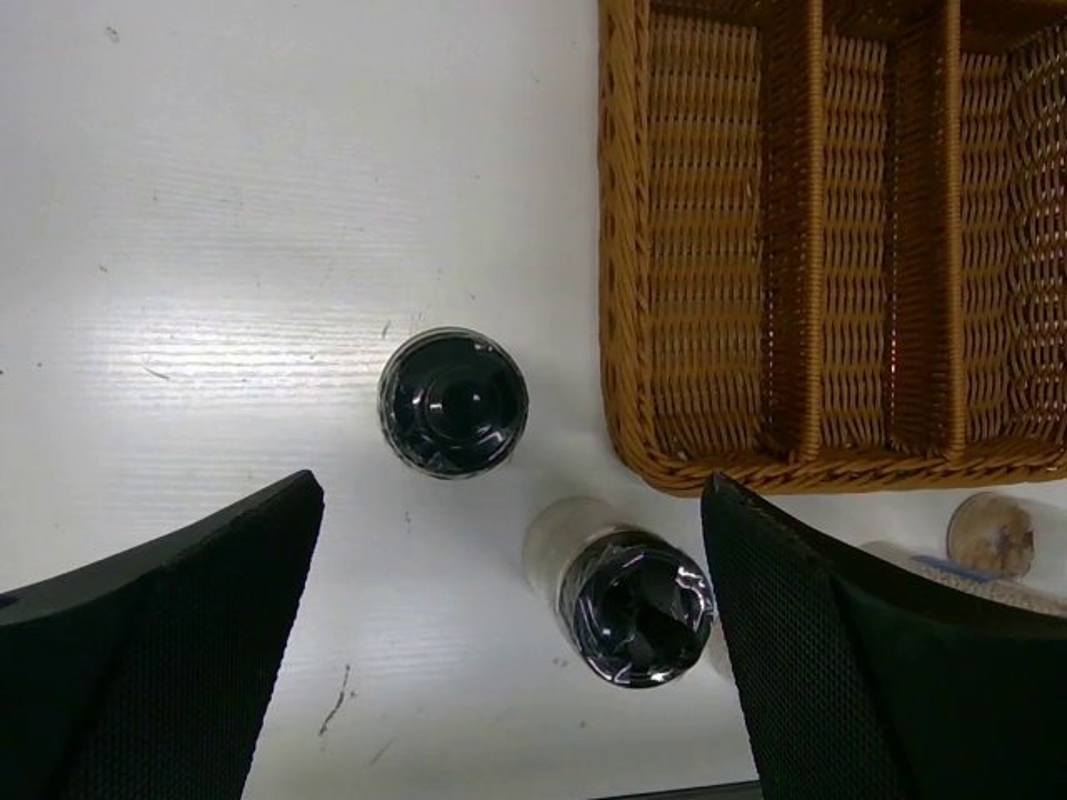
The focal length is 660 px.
Am I right that the black-lidded jar @ x=454, y=400 is wider than 93 mm? (yes/no)
no
Roughly how far is the brown wicker tray @ x=836, y=174 from the black-lidded jar @ x=454, y=400 in the actual scene? Reply in plain English.
295 mm or so.
Please report the distance between the lens and the brown wicker tray. Reply in plain English.
390 mm or so.
